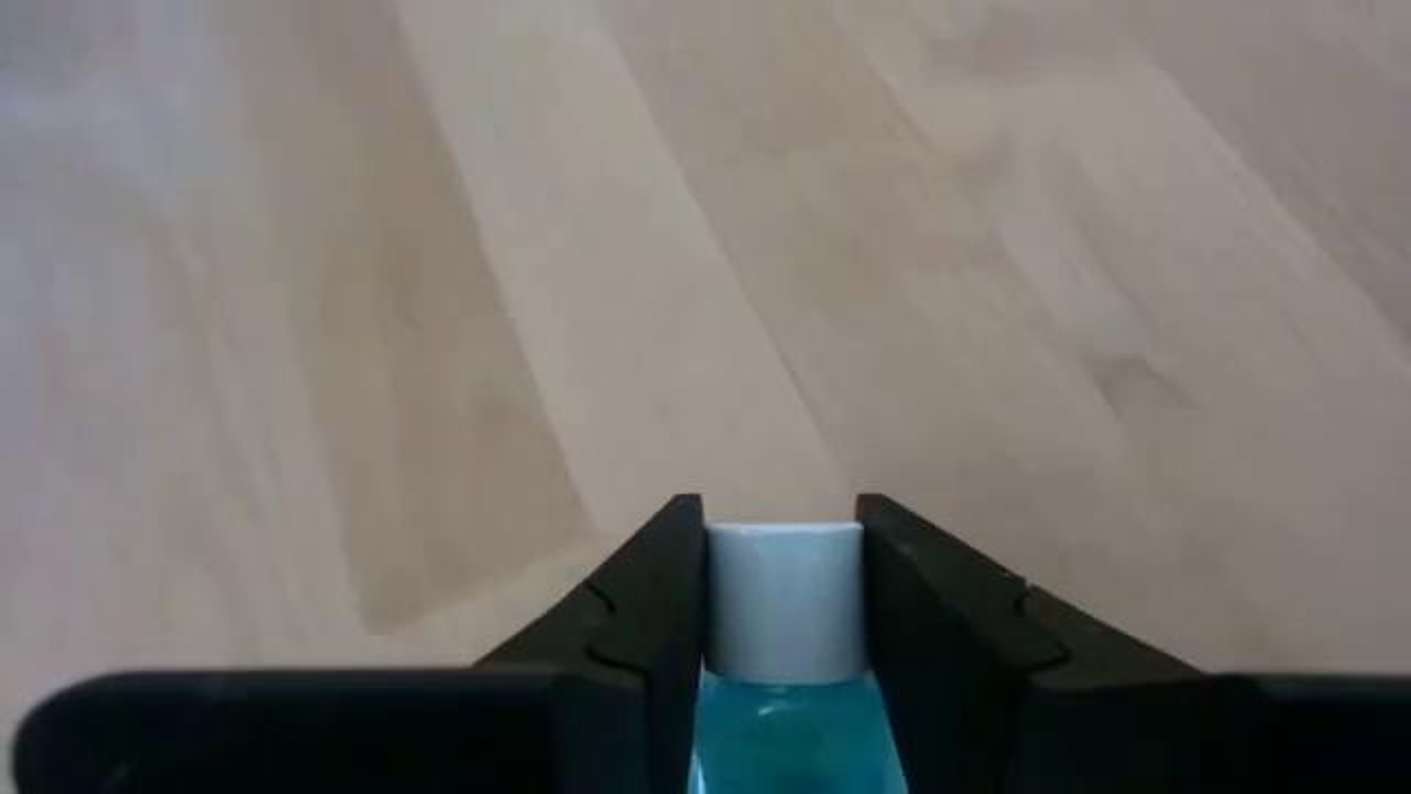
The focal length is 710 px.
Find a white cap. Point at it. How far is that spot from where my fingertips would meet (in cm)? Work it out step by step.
Where the fingertips would meet: pixel (776, 520), depth ~ 10.9 cm
White cap: pixel (785, 640), depth ~ 9.3 cm
Forward = object depth - fingertip depth = 9.3 - 10.9 = -1.6 cm
Right of the fingertips ~ 0.0 cm
Down from the fingertips ~ 1.3 cm
Total distance = sqrt(forward**2 + right**2 + down**2) = sqrt((-1.6)**2 + 0.0**2 + 1.3**2) = 2.1 cm
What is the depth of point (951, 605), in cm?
7.0
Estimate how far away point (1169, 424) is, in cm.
12.4
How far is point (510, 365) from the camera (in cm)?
15.2
